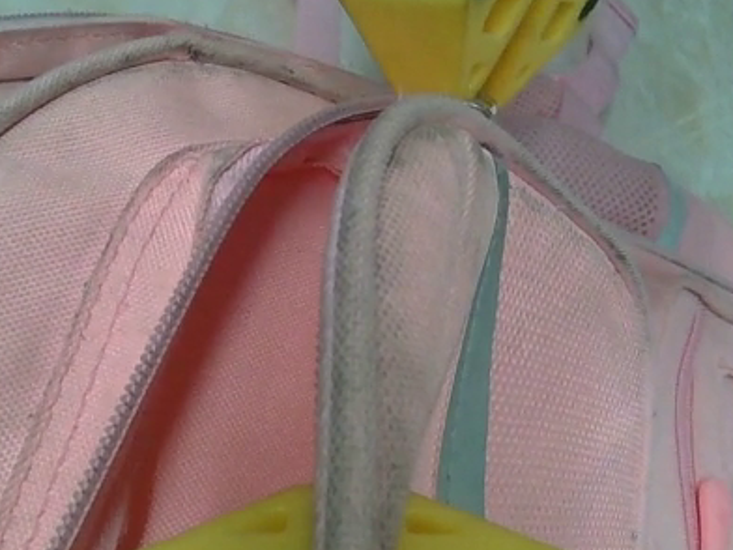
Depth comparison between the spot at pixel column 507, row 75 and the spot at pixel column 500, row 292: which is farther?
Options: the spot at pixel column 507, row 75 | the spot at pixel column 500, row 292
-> the spot at pixel column 507, row 75
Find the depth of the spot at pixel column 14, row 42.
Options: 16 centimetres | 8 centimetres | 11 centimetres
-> 16 centimetres
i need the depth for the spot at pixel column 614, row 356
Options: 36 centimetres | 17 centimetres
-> 17 centimetres
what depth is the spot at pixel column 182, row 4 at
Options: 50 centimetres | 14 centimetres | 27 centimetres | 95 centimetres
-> 27 centimetres
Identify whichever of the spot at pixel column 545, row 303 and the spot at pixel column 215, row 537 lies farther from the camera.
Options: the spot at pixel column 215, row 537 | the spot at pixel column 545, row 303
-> the spot at pixel column 545, row 303
